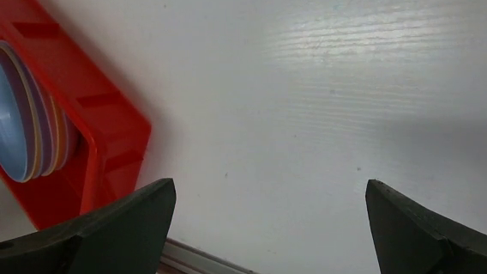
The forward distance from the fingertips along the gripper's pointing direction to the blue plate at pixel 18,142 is 19.5 centimetres.
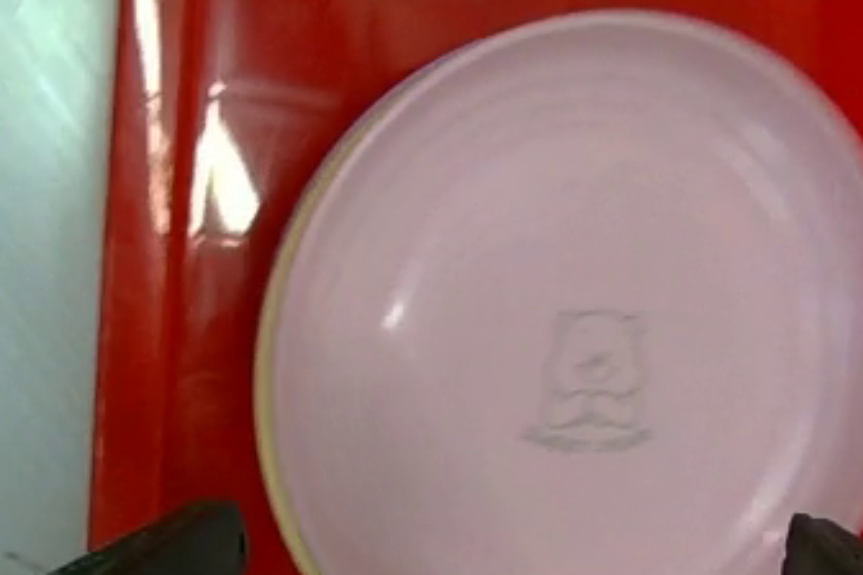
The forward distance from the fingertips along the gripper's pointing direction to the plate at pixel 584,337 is 13.5 centimetres.
